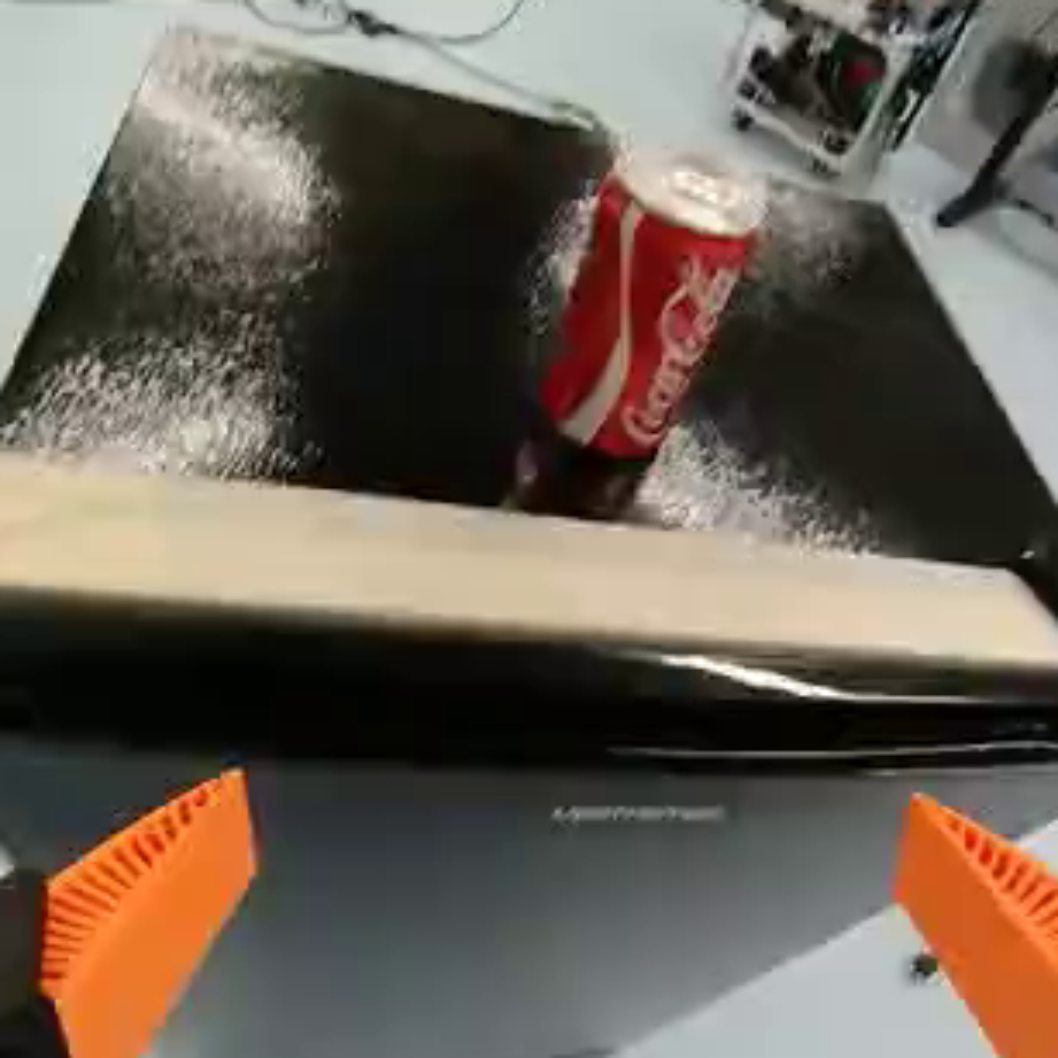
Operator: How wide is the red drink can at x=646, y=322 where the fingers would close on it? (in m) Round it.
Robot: 0.06
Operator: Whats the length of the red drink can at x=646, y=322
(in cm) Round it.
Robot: 13
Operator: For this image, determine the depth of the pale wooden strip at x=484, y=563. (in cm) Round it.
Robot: 31
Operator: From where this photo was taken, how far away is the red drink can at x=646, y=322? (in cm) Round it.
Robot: 30
